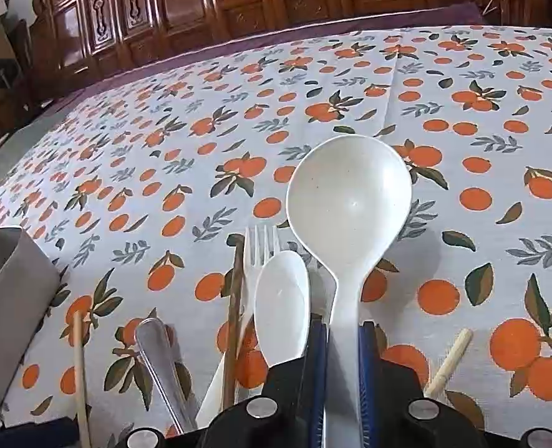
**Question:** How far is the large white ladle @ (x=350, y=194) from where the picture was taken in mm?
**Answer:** 165

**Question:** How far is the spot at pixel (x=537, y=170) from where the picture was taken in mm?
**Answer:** 215

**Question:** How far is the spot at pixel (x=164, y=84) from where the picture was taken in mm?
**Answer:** 618

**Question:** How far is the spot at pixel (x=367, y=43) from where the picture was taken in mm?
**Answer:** 482

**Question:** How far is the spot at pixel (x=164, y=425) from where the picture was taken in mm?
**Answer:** 170

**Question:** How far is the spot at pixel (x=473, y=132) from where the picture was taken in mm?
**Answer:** 266

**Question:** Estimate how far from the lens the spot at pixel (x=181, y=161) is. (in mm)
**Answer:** 368

